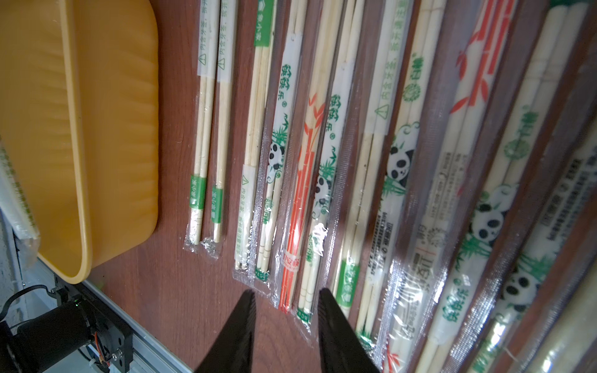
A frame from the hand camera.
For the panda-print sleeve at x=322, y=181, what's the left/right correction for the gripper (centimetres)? right: 1.8 centimetres
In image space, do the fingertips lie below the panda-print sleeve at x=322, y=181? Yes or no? yes
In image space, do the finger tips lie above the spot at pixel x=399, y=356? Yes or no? yes
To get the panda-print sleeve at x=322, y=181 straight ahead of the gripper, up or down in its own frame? up
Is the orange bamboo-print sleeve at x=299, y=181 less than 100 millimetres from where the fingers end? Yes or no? yes
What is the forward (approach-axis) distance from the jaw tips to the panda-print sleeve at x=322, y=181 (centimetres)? 5.2 centimetres
